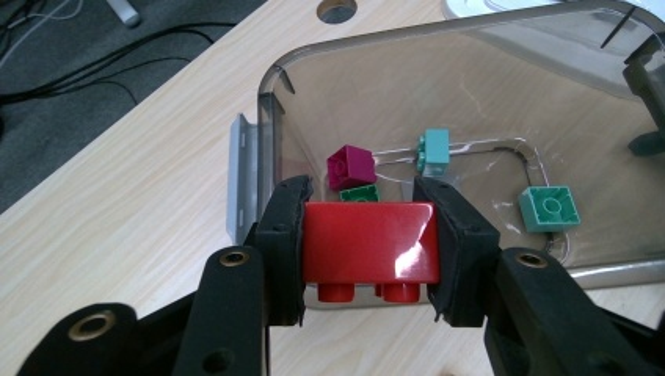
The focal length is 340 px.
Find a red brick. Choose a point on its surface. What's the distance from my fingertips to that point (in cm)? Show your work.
Where the fingertips would meet: pixel (361, 210), depth ≈ 11.4 cm
Red brick: pixel (369, 238), depth ≈ 8.7 cm
Forward = object depth - fingertip depth = 8.7 - 11.4 = -2.7 cm
Right of the fingertips ≈ 0.0 cm
Down from the fingertips ≈ 0.6 cm
Straight-line distance = √(forward² + right² + down²) = √((-2.7)² + 0.0² + 0.6²) = 2.8 cm
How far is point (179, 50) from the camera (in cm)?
127.9
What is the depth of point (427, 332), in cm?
26.5
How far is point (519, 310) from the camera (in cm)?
6.0
